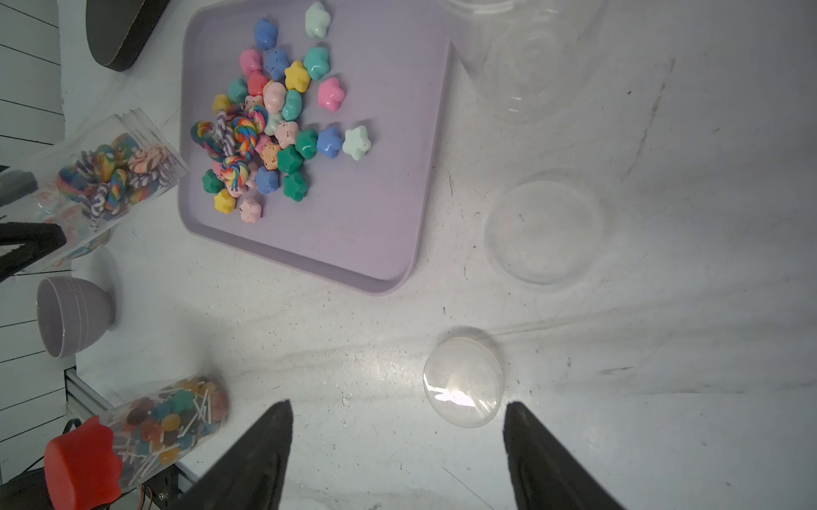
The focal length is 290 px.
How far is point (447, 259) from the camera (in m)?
0.21
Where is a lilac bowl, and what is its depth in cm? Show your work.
Pixel: (66, 313)
Opposite edges: (76, 278), (76, 352)
Span in pixels = 352 - 278 = 74 px
Actual span: about 10.3 cm
Depth = focal length * actual span / span in pixels = 290 * 10.3 / 74 = 40.4 cm
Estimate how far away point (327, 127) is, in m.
0.25
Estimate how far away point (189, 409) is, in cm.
30.9
